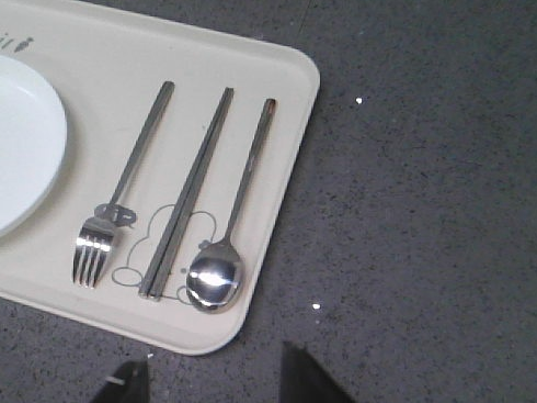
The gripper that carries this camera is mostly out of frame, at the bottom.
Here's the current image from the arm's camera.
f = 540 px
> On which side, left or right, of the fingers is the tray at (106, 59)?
Left, judging by the image.
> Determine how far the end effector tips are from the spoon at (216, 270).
About 23.9 centimeters from the spoon at (216, 270).
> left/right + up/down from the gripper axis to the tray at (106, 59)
The alignment correction needed for the tray at (106, 59) in the gripper's own frame is 9.0 centimeters to the left and 6.0 centimeters up.
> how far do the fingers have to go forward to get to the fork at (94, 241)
24.8 centimeters more.
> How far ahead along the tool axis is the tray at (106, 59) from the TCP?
38.2 centimeters from the fingertips.
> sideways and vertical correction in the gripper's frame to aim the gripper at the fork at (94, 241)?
The alignment correction needed for the fork at (94, 241) in the gripper's frame is 8.1 centimeters to the left and 5.3 centimeters down.
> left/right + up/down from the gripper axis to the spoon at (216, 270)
Shift 0.1 centimeters to the right and 6.6 centimeters down.
